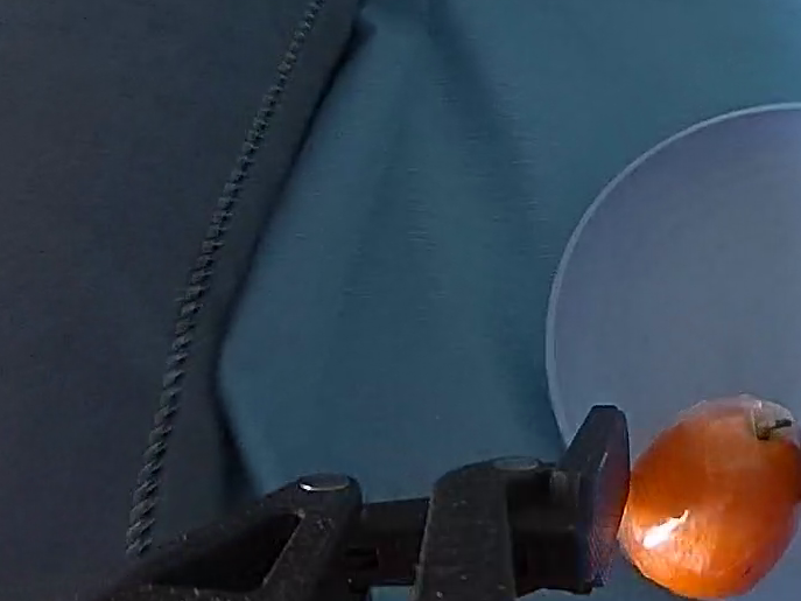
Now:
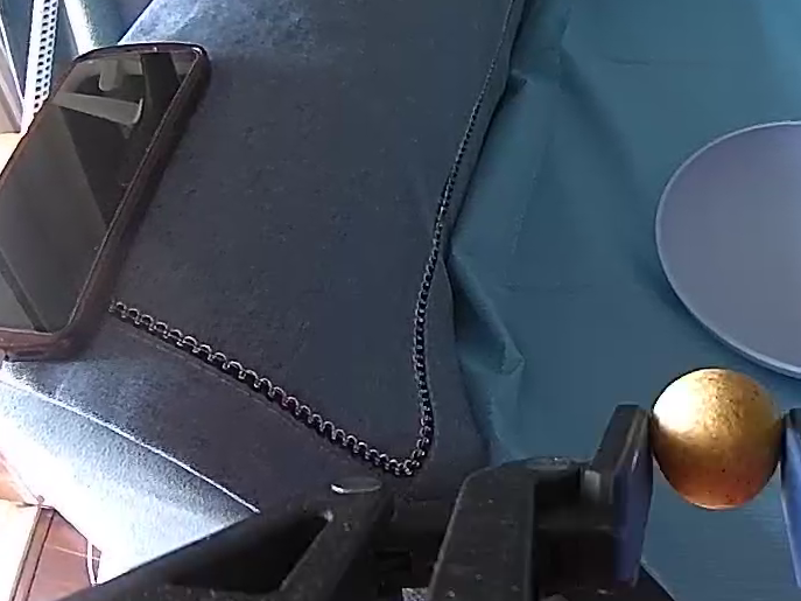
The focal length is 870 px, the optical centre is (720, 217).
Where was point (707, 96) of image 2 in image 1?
[655, 47]
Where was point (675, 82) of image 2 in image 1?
[606, 23]
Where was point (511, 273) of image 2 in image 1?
[318, 403]
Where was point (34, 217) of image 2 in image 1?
out of view
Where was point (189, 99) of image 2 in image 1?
out of view
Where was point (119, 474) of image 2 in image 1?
out of view
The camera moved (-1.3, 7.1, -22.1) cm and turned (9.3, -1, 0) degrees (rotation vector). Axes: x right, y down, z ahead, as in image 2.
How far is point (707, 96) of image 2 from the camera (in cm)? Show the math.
In image 1: (655, 47)
Lens distortion: small
Without the rotation = (655, 47) rotated by (-9.3, 1, 0) degrees = (671, 190)
Parallax in y = 190 − 96 = 94 px
Pixels from centre = 190 − 217 = -27 px
Depth = (focal length × move down − pixels from centre × move ahead) ÷ parallax = (870 × 7.1 − (-27) × (-22.1)) ÷ 94 = (6177 − 596.7) ÷ 94 = 5580.3 ÷ 94 = 59.4 cm
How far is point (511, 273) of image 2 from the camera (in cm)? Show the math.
In image 1: (318, 403)
Lens distortion: too large to triangulate
Depth ≈ 47.0 cm
